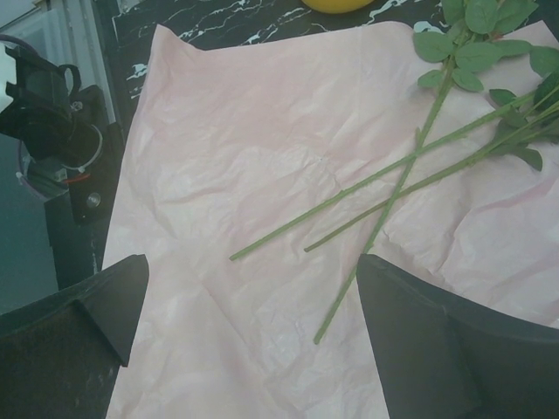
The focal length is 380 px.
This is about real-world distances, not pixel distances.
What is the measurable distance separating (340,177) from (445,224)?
0.362 feet

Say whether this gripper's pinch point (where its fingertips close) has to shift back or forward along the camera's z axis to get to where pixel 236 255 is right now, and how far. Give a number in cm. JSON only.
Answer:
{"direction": "forward", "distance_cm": 25.2}

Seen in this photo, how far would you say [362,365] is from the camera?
34.7cm

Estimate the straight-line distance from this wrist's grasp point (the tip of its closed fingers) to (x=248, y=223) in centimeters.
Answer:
26.2

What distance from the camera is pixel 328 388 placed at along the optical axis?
0.347m

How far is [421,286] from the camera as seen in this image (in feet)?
0.346

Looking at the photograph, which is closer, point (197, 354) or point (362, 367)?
point (362, 367)

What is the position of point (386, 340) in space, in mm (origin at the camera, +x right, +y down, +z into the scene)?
(33, 41, 118)

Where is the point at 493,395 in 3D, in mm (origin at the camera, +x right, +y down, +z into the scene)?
(37, 32, 67)

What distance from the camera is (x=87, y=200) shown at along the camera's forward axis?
1.524ft

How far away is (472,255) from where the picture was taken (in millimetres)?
349

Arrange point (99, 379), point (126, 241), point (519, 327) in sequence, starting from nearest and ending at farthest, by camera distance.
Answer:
point (519, 327) → point (99, 379) → point (126, 241)

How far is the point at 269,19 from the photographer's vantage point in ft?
1.610

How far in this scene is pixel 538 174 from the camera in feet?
1.159

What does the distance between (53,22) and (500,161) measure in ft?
2.190

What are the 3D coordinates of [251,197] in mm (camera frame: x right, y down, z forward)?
(-31, -13, 417)

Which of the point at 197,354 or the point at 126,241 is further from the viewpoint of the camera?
the point at 126,241

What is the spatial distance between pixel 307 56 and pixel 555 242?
12.48 inches

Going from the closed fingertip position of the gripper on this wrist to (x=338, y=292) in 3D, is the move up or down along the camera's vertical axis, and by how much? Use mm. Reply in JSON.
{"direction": "down", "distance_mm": 60}

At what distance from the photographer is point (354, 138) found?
0.412m

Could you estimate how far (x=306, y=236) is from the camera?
0.393m

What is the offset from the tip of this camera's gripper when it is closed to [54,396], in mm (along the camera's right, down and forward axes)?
(-37, 20, -71)

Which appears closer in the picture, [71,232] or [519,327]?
[519,327]

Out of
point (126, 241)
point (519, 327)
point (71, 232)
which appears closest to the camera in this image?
point (519, 327)

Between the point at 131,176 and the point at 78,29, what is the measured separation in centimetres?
31.9

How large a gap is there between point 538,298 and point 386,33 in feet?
1.023

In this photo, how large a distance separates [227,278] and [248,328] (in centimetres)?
5.6
